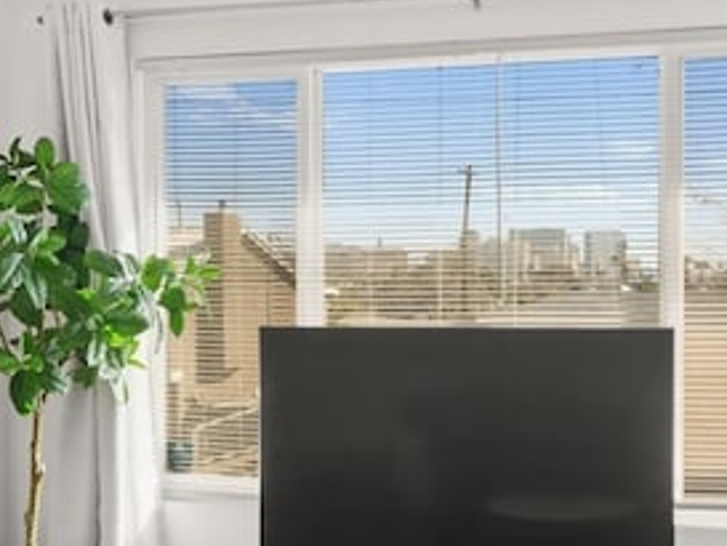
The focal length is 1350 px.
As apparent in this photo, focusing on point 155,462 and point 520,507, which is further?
point 155,462

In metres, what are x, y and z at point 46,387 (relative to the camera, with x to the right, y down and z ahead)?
(-1.00, 0.36, 4.36)

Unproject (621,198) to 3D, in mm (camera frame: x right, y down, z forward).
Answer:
(843, -243, 4372)

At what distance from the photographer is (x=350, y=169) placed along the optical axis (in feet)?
15.5

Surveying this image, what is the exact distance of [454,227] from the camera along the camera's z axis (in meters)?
4.57

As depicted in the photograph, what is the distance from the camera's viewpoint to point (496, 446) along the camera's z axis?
3.94 meters

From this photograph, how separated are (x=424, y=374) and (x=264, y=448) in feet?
1.85

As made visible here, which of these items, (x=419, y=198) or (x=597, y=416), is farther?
(x=419, y=198)

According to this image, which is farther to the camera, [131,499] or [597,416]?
[131,499]

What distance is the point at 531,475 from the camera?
12.8 feet

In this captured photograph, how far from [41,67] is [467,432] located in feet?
7.20

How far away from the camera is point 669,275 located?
4.30 meters

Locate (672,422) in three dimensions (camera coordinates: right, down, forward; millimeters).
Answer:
(870, 420, 3754)

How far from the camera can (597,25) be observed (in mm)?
4370

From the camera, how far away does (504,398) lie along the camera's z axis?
3931 millimetres

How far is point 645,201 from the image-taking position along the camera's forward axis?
4.34m

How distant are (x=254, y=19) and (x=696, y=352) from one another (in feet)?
6.29

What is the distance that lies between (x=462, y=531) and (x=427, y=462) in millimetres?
228

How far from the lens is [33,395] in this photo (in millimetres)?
4346

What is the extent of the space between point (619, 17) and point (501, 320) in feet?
3.48

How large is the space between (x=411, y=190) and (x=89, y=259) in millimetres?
1092
